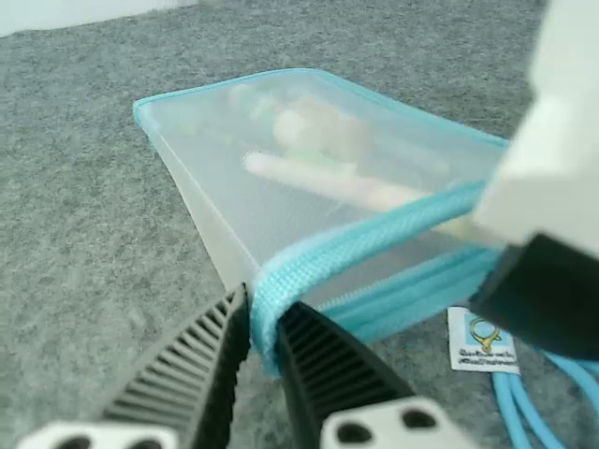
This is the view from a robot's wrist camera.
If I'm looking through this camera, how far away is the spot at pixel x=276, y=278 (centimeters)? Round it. Approximately 11 centimeters
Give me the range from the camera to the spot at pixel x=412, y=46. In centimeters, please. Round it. Approximately 34 centimeters
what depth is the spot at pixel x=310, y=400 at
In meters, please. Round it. Approximately 0.08 meters
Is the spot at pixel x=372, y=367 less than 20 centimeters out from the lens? Yes
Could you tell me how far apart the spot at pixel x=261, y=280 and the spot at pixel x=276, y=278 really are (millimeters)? Approximately 5 millimeters
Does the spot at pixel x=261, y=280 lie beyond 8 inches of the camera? No
